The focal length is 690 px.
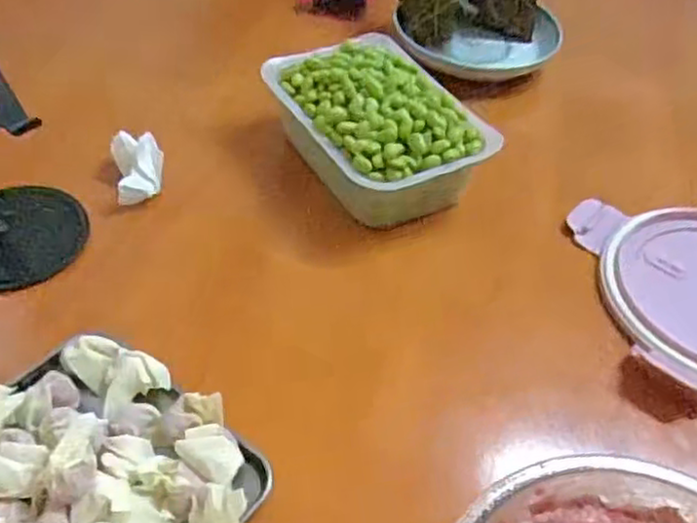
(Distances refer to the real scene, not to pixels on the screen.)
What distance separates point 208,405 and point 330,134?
213mm

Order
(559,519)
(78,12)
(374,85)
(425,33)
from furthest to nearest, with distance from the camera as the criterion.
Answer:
(78,12) → (425,33) → (374,85) → (559,519)

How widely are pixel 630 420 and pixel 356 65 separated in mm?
317

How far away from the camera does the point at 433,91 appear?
1.659ft

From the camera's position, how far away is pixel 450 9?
0.654m

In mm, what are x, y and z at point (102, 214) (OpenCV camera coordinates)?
(-177, -34, 494)

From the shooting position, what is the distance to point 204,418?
36.3 centimetres

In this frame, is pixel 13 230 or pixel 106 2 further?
pixel 106 2

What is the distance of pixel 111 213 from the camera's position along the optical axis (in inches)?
19.55

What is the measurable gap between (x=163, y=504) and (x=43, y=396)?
0.091m

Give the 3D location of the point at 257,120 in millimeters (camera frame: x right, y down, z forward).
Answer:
(-76, -118, 579)

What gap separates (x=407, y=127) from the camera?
47.8 cm

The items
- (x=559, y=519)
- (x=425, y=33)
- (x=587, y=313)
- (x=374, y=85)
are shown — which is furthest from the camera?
(x=425, y=33)

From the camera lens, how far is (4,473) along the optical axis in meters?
0.321

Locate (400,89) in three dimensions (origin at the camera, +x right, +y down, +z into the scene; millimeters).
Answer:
(37, -124, 504)

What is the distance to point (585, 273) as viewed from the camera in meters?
0.481

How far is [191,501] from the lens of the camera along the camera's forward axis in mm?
330

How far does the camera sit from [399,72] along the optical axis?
0.529 meters

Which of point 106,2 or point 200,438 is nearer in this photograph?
point 200,438

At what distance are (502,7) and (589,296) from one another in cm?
33.6

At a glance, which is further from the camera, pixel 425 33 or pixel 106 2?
pixel 106 2

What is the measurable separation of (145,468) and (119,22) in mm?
557

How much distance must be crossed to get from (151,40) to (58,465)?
0.515 metres
